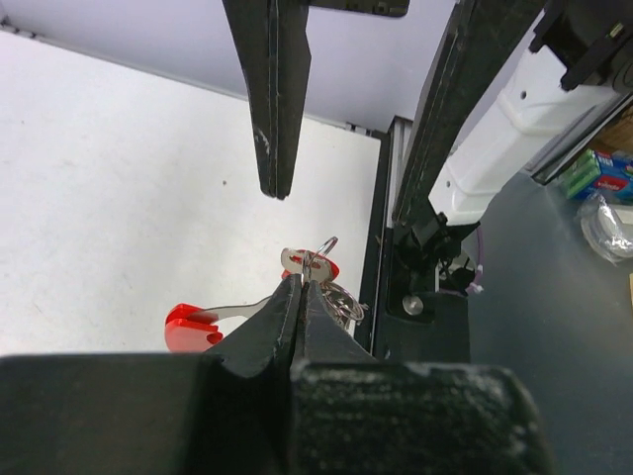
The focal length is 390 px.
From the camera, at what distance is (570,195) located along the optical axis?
727 mm

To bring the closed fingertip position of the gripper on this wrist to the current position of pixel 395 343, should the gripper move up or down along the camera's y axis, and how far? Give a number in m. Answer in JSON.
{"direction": "down", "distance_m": 0.118}

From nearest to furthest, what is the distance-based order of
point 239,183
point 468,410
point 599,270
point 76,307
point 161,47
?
point 468,410, point 76,307, point 239,183, point 599,270, point 161,47

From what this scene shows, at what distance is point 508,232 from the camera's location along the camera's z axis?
0.66 metres

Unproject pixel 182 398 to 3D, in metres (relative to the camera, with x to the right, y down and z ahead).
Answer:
(-0.011, 0.013, 0.032)

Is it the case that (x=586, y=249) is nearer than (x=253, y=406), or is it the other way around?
(x=253, y=406)

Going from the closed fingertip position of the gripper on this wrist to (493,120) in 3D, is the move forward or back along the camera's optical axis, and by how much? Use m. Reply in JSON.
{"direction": "forward", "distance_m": 0.211}

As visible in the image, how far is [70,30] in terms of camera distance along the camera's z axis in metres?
0.70

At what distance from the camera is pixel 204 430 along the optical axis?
0.122 ft

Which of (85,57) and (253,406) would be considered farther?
(85,57)

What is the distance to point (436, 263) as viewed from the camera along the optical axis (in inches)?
21.78

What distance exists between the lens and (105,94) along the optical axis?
64.1 cm

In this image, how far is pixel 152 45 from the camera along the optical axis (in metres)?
0.70

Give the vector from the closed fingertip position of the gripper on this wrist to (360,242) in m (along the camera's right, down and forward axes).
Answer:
(0.074, -0.016, 0.440)

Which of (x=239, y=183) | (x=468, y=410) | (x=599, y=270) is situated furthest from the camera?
(x=599, y=270)

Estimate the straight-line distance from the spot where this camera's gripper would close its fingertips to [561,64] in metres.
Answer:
0.29

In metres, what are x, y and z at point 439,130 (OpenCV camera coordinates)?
(0.038, -0.034, 0.117)

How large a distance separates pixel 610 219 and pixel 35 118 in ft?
3.08

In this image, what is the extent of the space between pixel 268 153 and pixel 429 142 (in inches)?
2.12

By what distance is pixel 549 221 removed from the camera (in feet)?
2.28

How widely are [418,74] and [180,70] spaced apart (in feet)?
1.45

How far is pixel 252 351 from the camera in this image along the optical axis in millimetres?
79

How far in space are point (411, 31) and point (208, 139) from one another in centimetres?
36.7

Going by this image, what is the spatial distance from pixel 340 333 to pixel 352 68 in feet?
2.20

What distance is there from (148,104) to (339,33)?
33.8 centimetres

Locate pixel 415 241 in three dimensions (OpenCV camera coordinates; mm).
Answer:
(138, 0, 528)
